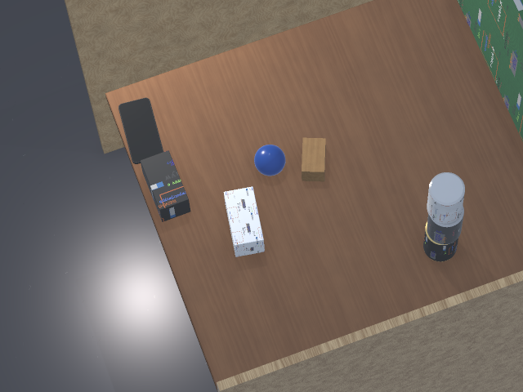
Input: Distance of the point at (266,154) relative to the phone at (140,129)? [meters]
Output: My estimate is 0.31 m.
Input: From the camera's point of view, is the phone at (140,129) more than 3 m away? Answer yes or no.
Output: Yes.
Input: What depth would a depth sensor at the camera report for the point at (413,286)? [meters]
Output: Somewhere near 4.52 m.
Input: Depth reading at the ball at (270,160)? [meters]
Output: It's roughly 4.57 m from the lens.
Input: i need the depth for the box at (244,221)
[meters]
Output: The depth is 4.51 m.
Input: From where this photo was taken, how far away is the point at (306,150)? [meters]
Output: 4.59 m or so.
